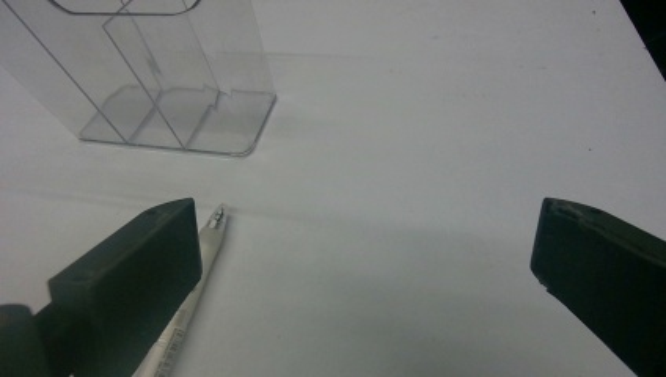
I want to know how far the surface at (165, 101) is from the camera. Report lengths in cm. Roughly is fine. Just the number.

19

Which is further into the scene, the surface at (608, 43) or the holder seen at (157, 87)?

surface at (608, 43)

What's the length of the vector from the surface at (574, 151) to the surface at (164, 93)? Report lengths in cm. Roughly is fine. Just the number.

23

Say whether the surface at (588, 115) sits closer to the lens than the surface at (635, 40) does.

Yes

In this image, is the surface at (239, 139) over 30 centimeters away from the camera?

No

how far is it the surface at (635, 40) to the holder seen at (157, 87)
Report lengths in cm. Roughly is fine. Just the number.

31

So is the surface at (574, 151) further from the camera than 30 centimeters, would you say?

No

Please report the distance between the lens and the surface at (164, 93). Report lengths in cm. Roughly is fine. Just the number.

19

